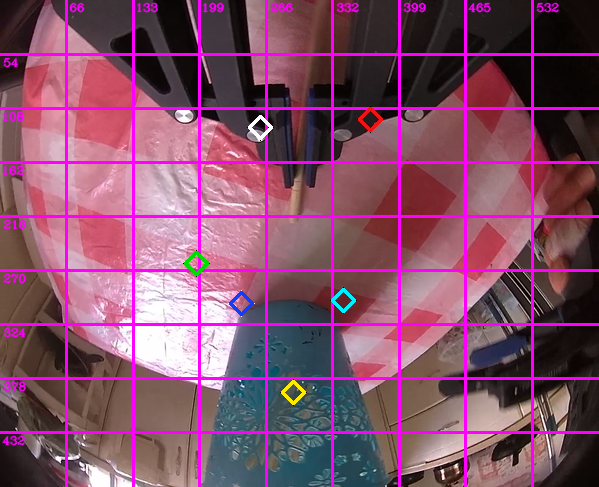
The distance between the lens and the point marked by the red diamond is 6.6cm.
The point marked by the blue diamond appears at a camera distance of 18.6cm.
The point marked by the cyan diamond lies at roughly 19.1cm from the camera.
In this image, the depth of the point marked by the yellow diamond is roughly 11.4cm.
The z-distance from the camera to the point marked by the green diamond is 16.0cm.
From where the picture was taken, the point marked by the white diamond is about 7.2cm away.
